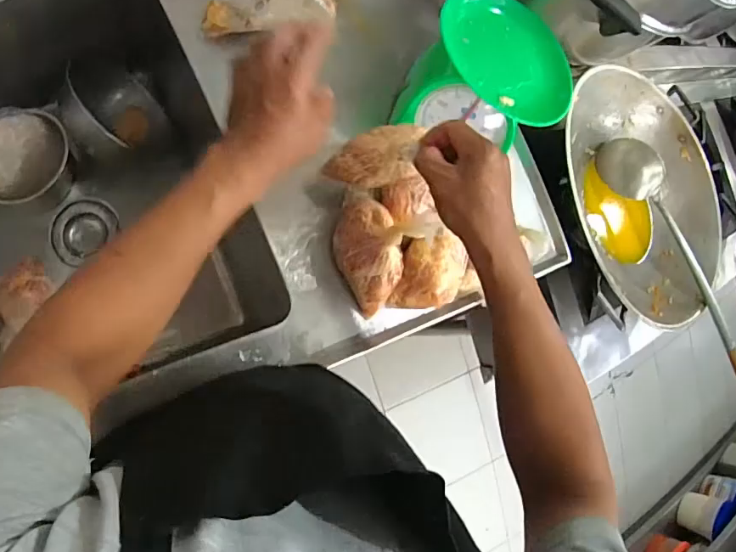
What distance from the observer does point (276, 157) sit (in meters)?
0.400

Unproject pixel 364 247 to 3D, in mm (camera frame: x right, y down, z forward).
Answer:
(-3, -28, 536)

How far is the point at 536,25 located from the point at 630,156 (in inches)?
13.57

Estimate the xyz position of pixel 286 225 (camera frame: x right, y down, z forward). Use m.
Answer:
(-0.085, -0.054, 0.554)

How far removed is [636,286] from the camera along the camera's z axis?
2.603 feet

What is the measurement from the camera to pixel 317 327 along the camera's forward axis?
54.9cm

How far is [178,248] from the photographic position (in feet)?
1.204

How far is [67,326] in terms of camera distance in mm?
302

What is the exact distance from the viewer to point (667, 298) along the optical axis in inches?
30.74

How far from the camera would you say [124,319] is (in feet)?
1.107

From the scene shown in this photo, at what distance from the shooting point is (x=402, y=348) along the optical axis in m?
1.514

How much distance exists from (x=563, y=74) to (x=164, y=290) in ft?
1.612

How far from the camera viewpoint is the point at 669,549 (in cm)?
145.9

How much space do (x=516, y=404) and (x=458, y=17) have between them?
1.223ft

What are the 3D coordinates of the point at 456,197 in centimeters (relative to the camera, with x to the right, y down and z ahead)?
(7.1, -6.1, 40.2)
